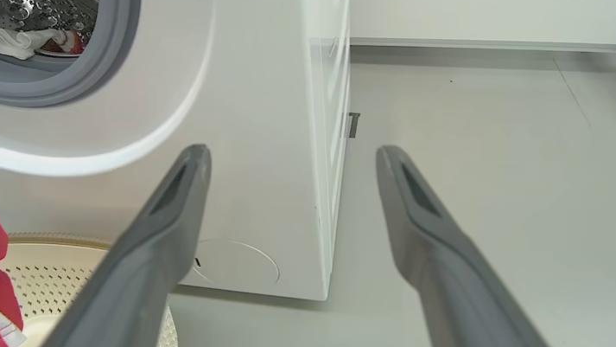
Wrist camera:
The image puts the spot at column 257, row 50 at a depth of 279 millimetres.
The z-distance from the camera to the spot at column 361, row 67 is 908 millimetres.
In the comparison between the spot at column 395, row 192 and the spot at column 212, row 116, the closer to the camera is the spot at column 395, row 192.
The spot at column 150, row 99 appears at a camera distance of 340 millimetres.
